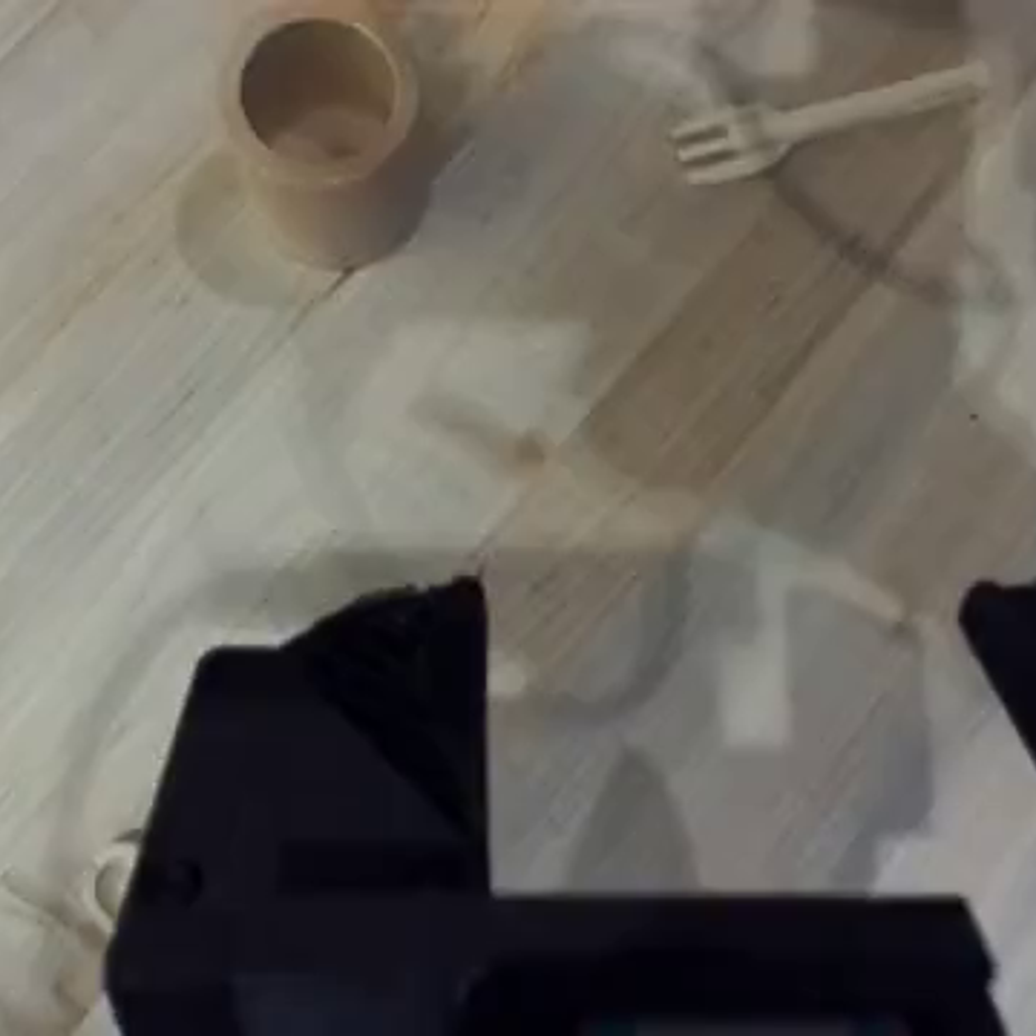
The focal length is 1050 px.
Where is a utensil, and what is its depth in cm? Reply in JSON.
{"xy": [738, 139], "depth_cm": 35.5}
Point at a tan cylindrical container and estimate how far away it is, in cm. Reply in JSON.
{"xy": [320, 105], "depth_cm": 32.8}
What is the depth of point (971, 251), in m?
0.36
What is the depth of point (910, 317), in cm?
35.1
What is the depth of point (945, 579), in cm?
33.6
